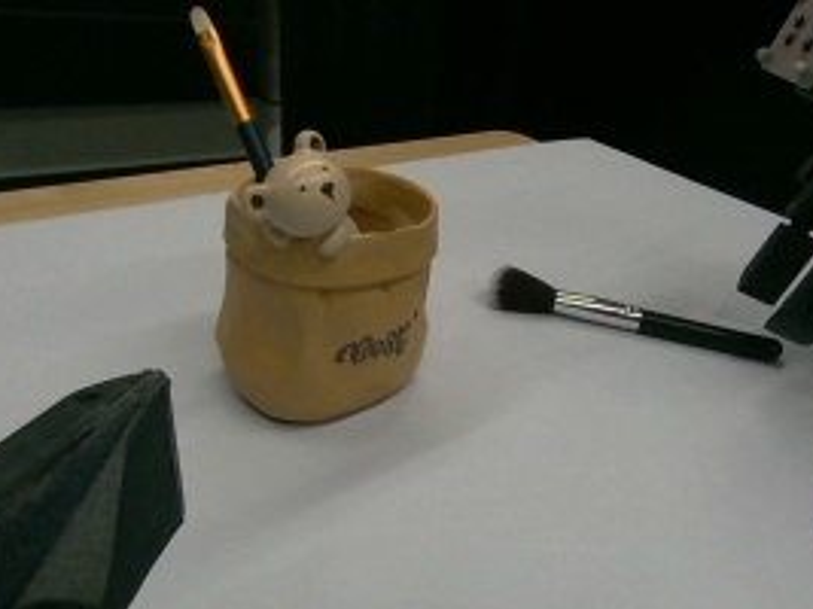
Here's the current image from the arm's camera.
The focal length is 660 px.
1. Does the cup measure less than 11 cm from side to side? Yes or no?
yes
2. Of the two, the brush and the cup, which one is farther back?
the brush
